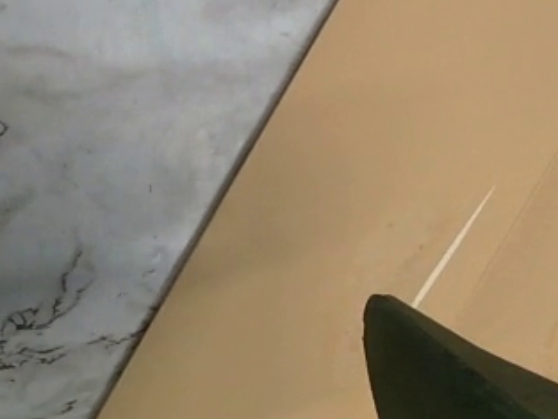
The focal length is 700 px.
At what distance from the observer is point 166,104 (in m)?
0.17

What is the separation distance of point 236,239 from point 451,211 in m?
0.08

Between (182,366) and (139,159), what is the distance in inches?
2.42

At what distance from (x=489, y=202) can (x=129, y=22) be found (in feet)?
0.45

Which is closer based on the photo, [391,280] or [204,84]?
[204,84]

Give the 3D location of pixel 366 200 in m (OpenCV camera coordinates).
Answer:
(0.025, -0.003, 0.209)

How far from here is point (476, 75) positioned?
21.8 cm

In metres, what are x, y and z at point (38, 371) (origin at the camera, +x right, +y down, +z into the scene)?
(-0.060, 0.041, 0.168)

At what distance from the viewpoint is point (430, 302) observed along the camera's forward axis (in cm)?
23.9

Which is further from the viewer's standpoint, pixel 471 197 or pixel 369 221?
pixel 471 197

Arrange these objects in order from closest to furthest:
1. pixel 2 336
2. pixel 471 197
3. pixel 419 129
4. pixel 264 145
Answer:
pixel 2 336 < pixel 264 145 < pixel 419 129 < pixel 471 197

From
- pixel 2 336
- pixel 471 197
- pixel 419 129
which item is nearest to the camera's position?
pixel 2 336

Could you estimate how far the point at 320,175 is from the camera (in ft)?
0.65

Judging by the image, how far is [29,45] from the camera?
144 millimetres

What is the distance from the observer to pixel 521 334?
0.27m

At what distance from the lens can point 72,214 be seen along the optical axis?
0.528 ft

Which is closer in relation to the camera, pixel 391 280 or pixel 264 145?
pixel 264 145

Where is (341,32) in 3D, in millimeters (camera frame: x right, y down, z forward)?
(16, -46, 186)

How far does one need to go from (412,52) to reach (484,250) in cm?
7.9

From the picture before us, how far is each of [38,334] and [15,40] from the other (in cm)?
7.1

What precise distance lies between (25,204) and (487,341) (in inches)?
7.02

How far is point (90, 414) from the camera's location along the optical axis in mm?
180

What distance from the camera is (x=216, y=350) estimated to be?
19.6 centimetres
